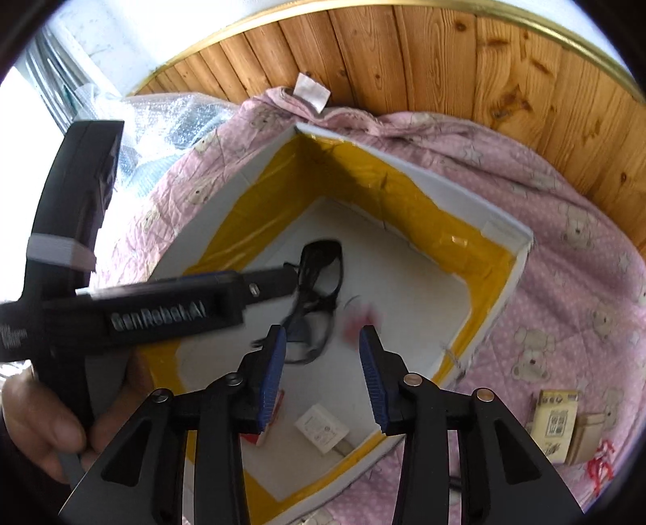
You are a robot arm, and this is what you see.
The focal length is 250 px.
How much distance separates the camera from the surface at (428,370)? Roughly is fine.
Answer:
20 centimeters.
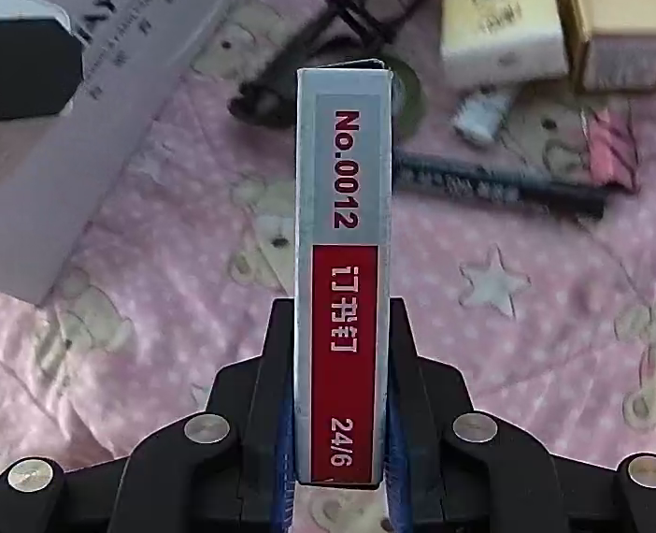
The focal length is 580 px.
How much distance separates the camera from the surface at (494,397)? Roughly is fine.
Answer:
21 centimeters.
